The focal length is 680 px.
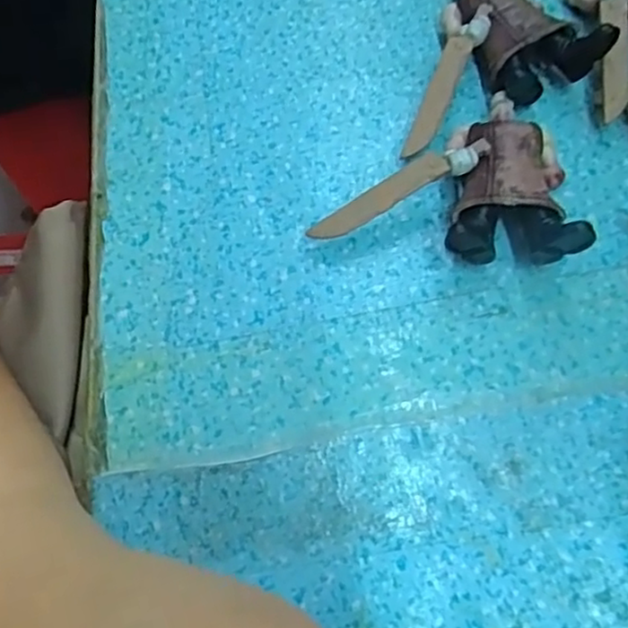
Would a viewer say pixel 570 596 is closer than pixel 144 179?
Yes

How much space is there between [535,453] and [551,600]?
0.118ft

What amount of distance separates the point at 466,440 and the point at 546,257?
58 millimetres

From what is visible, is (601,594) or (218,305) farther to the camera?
(218,305)

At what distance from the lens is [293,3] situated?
25.1 centimetres

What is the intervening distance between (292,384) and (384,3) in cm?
14.9

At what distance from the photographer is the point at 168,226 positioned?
0.214m

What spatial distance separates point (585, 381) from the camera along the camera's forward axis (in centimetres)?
19.3

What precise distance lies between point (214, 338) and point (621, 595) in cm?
12.5

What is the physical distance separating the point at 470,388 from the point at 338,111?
0.104 m

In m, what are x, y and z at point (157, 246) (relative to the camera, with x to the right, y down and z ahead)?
(-0.049, -0.021, 0.212)

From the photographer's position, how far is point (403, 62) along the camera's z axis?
9.43 inches

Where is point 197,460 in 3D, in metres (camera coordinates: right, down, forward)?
(-0.031, 0.040, 0.184)

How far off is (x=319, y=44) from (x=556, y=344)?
0.133 metres

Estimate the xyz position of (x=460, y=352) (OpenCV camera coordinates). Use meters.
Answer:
(0.042, 0.011, 0.198)

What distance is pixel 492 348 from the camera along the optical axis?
7.80 inches

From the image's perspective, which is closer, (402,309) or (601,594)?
(601,594)

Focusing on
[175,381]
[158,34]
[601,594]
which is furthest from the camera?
[158,34]

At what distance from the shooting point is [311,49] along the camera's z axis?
242 millimetres

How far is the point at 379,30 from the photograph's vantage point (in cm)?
24.5

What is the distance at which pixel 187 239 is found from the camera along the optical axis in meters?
0.213

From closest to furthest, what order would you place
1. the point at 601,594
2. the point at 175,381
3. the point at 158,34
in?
1. the point at 601,594
2. the point at 175,381
3. the point at 158,34

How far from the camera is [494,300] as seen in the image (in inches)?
8.04
